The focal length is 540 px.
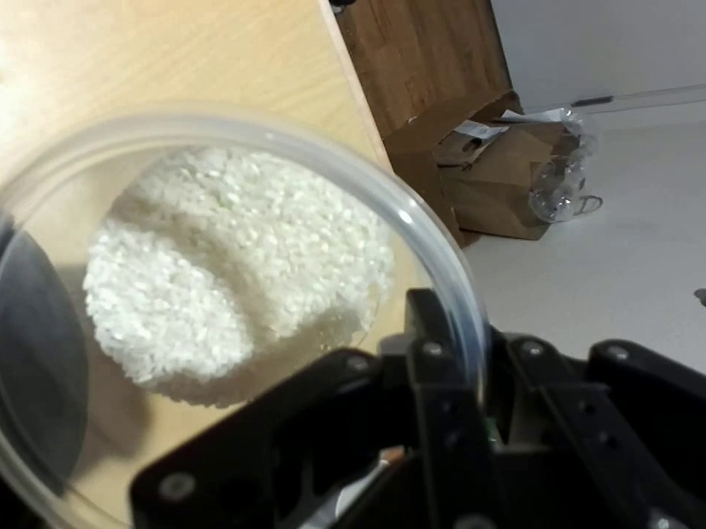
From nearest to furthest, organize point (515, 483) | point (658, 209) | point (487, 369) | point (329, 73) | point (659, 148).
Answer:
point (515, 483) → point (487, 369) → point (329, 73) → point (658, 209) → point (659, 148)

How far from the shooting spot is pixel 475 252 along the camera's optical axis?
1.70 meters

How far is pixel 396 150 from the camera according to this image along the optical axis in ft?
5.49

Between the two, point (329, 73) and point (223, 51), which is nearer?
point (223, 51)

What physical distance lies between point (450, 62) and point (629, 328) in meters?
1.29

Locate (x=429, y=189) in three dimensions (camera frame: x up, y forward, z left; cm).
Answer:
(23.1, 166.1, -23.2)

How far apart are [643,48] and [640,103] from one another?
0.23 m

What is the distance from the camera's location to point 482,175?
1.66m

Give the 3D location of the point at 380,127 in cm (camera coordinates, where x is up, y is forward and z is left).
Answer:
(46.3, 182.4, -9.2)

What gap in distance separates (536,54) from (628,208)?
102.1cm

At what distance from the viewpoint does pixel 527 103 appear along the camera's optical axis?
2.53 metres

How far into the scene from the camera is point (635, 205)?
169.2cm

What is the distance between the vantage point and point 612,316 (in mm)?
1271

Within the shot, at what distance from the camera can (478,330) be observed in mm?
141

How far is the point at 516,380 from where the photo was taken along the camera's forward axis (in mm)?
119

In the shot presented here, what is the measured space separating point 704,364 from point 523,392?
1.19m

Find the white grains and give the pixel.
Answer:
[304,243]

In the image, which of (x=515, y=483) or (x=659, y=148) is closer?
(x=515, y=483)
